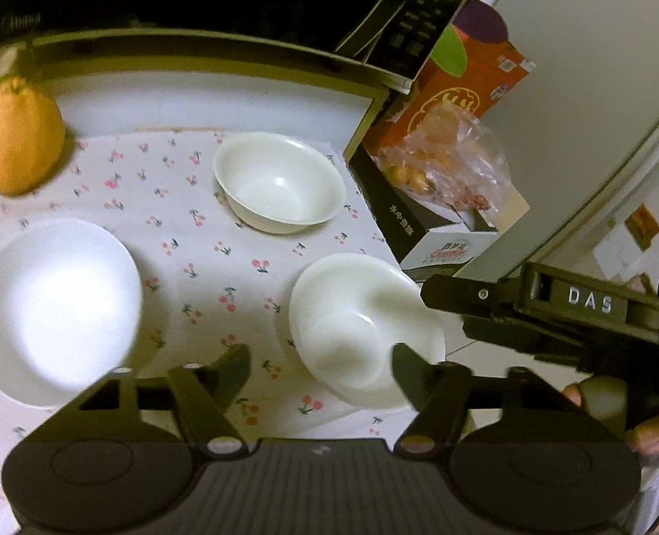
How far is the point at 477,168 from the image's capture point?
0.494m

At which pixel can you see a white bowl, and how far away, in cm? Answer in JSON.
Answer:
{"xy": [279, 182], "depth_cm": 30.8}

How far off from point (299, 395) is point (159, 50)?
0.340m

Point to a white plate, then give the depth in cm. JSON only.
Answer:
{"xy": [55, 309], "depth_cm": 15.9}

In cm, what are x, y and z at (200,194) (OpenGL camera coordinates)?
(-11.4, 6.5, -27.0)

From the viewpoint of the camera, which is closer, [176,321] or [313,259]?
[176,321]

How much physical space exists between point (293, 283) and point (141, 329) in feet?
0.399

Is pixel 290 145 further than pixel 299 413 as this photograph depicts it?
Yes

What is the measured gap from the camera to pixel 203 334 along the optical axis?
202 mm

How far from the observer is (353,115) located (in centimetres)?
41.3

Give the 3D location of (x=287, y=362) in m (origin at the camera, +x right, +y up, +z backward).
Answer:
(-0.029, -0.065, -0.216)

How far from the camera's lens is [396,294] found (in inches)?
9.70

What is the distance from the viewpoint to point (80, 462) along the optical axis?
41 mm

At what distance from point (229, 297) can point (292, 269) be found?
6.0 cm

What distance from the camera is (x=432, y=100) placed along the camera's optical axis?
1.688 ft

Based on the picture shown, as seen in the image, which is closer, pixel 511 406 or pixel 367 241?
pixel 511 406

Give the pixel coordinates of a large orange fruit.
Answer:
[16, 136]

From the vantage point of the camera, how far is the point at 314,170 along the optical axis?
0.301 m

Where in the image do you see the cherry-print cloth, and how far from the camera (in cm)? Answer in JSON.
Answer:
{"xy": [205, 261], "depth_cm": 23.4}

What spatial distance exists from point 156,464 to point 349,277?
20.2 cm

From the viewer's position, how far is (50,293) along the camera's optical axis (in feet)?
0.534
